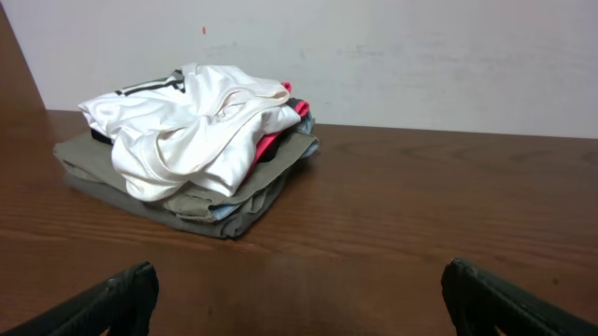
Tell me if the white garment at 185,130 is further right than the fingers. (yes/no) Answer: No.
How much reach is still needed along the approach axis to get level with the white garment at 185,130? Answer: 23.2 cm.
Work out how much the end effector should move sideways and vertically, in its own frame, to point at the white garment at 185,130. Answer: Left: 12.1 cm, then down: 3.2 cm.
